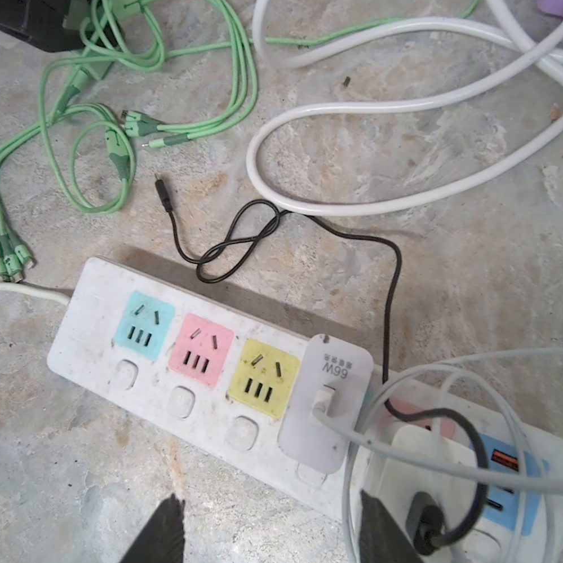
Which of the white adapter @ (408, 488) or the white power strip @ (158, 350) could be slid right, as the camera sees it, without getting any closer to the other?
Answer: the white adapter
As a diptych made by cutting this image in two, which panel omits the white adapter @ (408, 488), left or right?
Answer: left
Viewed in portrait after an anticlockwise quarter-turn, does the white power strip @ (158, 350) lie toward the top or bottom?
Answer: bottom
